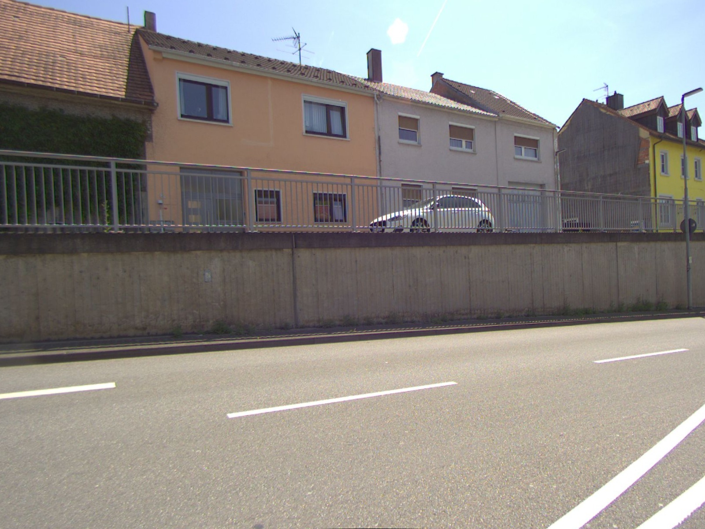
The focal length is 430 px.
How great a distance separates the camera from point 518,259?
42.0 ft

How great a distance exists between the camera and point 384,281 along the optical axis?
10628 millimetres

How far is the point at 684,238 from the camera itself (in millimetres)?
17096

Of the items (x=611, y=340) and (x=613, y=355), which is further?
(x=611, y=340)

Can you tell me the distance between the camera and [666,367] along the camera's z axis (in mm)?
6505

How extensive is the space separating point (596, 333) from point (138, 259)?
1000cm

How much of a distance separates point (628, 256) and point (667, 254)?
2849mm

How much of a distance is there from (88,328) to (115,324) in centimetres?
40

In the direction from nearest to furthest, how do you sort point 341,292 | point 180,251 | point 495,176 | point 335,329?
point 180,251 → point 335,329 → point 341,292 → point 495,176

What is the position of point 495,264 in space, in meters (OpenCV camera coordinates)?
(4.15, -0.01, 12.35)

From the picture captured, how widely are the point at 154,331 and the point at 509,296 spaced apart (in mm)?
9368

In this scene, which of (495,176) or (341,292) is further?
(495,176)

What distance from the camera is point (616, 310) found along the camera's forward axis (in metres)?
14.2

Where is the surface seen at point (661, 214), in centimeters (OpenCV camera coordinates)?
(1241, -192, 1677)

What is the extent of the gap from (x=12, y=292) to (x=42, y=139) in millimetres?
7787

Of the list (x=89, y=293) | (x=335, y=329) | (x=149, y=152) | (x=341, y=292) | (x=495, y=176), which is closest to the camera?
(x=89, y=293)

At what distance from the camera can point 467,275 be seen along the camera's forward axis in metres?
11.8

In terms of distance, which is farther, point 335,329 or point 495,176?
point 495,176

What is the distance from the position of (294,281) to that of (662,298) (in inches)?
596

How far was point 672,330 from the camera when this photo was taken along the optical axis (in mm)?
10484

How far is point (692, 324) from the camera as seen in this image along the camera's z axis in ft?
39.2

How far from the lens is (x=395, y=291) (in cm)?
1075

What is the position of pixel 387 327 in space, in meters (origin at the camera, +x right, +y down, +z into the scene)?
(0.77, 1.35, 9.61)
